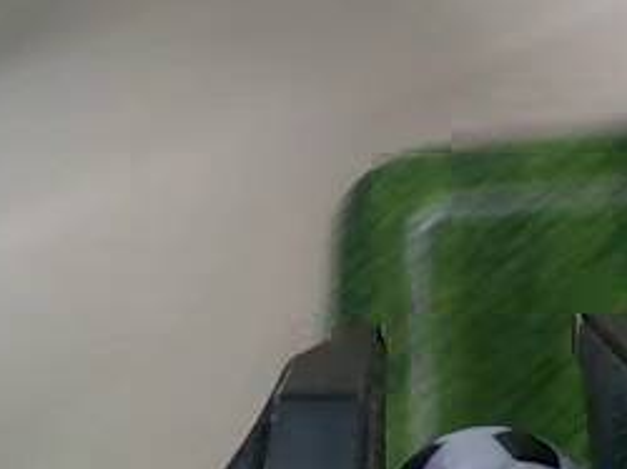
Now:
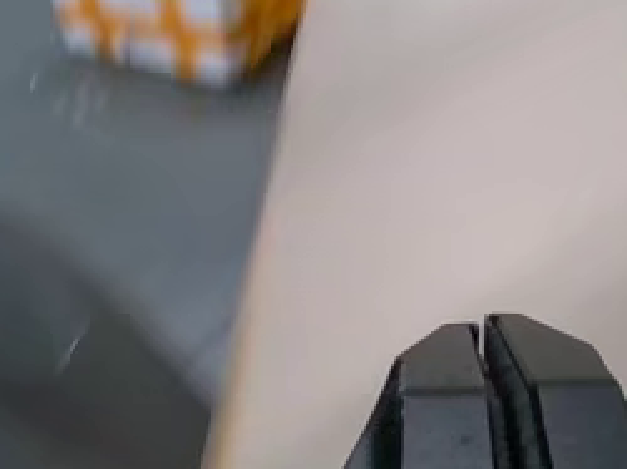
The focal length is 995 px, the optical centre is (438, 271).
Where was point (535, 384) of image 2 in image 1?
on the gripper
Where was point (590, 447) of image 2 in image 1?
on the gripper
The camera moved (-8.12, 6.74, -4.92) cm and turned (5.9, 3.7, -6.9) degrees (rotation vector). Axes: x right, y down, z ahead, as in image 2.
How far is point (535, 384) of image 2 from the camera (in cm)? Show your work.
Match in image 1: it moves with the camera, so can't triangulate
Depth ≈ 7.6 cm
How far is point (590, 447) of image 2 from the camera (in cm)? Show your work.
Match in image 1: it moves with the camera, so can't triangulate
Depth ≈ 7.1 cm
